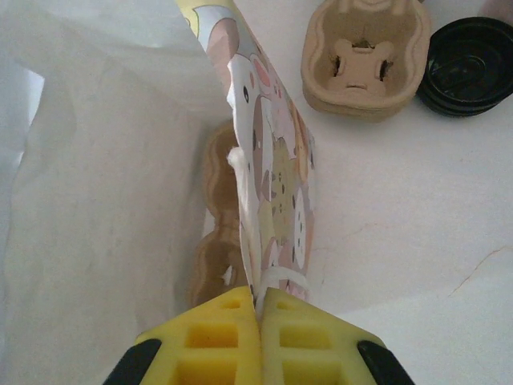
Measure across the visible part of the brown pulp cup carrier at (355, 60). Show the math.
Actual span ≈ 10.4 cm
Edge pixels: (302, 60), (426, 60)
Span in the image = 426 - 302 = 124 px
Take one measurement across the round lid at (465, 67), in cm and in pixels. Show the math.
Actual span ≈ 9.1 cm
Edge pixels: (465, 18), (465, 115)
Span in the image = 115 - 18 = 97 px
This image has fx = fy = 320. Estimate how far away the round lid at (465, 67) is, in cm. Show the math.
Distance = focal length × actual span / span in the image = 320 × 9.1 / 97 = 30.0 cm
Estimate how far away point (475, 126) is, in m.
0.322
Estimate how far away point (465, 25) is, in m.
0.296
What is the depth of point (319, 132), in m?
0.357
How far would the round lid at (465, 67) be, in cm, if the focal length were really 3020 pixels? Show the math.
Distance = focal length × actual span / span in the image = 3020 × 9.1 / 97 = 283.3 cm
